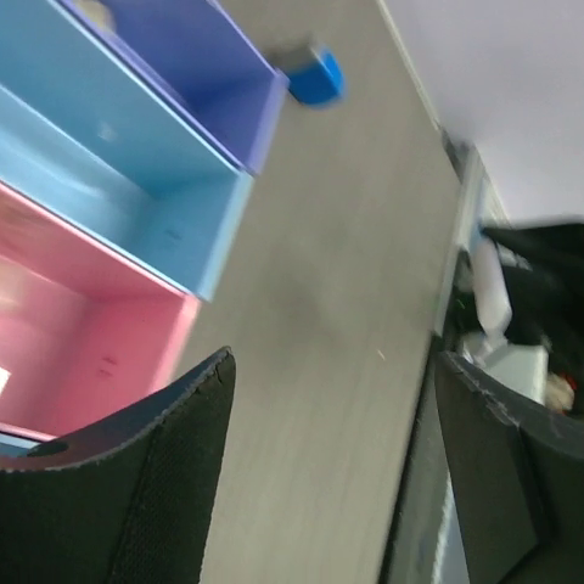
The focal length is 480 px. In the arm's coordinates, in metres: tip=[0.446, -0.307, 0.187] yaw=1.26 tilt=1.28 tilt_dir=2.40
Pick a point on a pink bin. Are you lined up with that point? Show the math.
Pink bin: at (89, 335)
Going straight down, the gripper lands at: (133, 361)
Error right in the image ≈ 0.003 m
Error up in the image ≈ 0.015 m
Image right, in the arm's axes = (cos(yaw), sin(yaw)) = (cos(1.26), sin(1.26)) = (0.306, 0.952)
Image up, in the arm's axes = (-sin(yaw), cos(yaw)) = (-0.952, 0.306)
Move = error right * image right + error up * image up = 0.003 * (0.306, 0.952) + 0.015 * (-0.952, 0.306) = (-0.013, 0.007) m
Target = tip + move = (0.446, -0.307) + (-0.013, 0.007) = (0.433, -0.300) m
Length of the move = sqrt((-0.013)^2 + 0.007^2) = 0.015 m
Lined up (within 0.02 m)? 0.015 < 0.02, so yes
